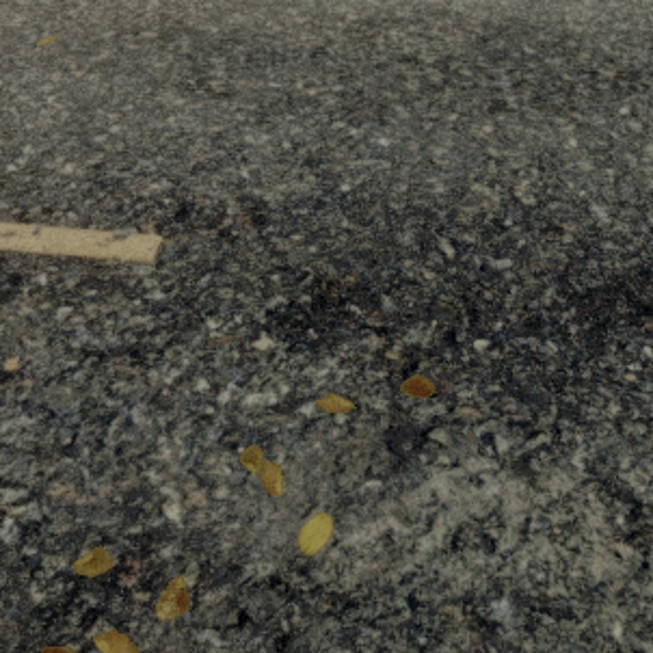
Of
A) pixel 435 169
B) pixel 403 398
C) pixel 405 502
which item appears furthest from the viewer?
pixel 435 169

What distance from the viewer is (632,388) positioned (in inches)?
123

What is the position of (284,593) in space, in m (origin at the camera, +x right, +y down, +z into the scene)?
(-0.12, 0.95, 2.88)

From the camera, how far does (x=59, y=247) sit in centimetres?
389

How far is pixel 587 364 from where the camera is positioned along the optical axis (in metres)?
3.22

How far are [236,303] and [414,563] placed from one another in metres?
1.48

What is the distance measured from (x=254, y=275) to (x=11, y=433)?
46.9 inches

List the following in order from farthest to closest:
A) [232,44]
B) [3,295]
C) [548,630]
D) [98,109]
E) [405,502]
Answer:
[232,44]
[98,109]
[3,295]
[405,502]
[548,630]

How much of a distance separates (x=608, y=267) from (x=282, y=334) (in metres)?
1.72

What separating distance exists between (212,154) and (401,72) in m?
1.42

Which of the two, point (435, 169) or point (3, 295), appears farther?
point (435, 169)

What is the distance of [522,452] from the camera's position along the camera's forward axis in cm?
304

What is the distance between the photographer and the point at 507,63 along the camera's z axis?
458 cm

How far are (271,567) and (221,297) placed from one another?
1.30 m

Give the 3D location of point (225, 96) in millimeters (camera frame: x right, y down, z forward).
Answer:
(-645, -1517, 4527)

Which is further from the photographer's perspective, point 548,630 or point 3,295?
point 3,295

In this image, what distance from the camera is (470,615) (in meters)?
2.76

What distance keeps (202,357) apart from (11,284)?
108 cm

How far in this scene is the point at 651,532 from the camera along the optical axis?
9.20 feet

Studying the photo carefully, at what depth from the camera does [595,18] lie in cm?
490

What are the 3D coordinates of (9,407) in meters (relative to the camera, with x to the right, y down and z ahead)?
(-1.31, 0.30, 3.42)

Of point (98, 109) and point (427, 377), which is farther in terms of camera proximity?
point (98, 109)

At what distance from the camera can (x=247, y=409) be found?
3289 millimetres
